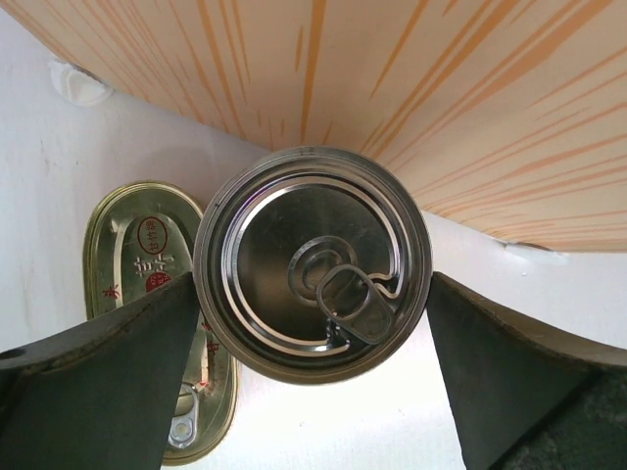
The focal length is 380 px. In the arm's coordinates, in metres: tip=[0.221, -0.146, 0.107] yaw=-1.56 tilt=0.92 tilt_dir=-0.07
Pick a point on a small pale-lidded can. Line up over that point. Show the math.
Small pale-lidded can: pixel (312, 252)
Spot straight below the gripper: (310, 283)
Offset right in the image ≈ -0.001 m
Offset up in the image ≈ 0.012 m
Image right, in the arm's axes = (cos(yaw), sin(yaw)) = (cos(-1.56), sin(-1.56)) = (0.011, -1.000)
Image up, in the arm's axes = (-sin(yaw), cos(yaw)) = (1.000, 0.011)
Move = offset right × image right + offset up × image up = -0.001 × (0.011, -1.000) + 0.012 × (1.000, 0.011) = (0.012, 0.001) m
New position = tip + move = (0.221, -0.146) + (0.012, 0.001) = (0.233, -0.145) m
Length of the move = √(0.012² + 0.001²) = 0.012 m
Lined up already (within 0.02 m)? 0.012 < 0.02, so yes
